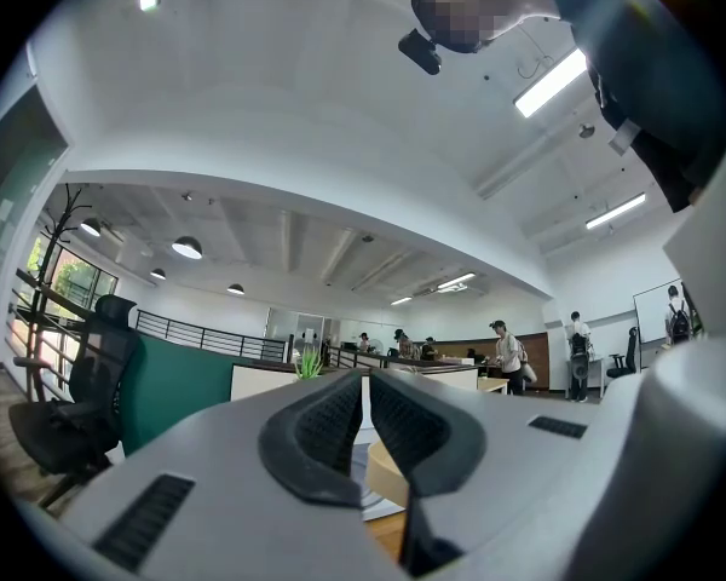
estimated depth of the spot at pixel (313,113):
1.44 m
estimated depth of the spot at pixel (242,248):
4.39 m
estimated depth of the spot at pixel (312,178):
1.23 m
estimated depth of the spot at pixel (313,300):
5.52 m
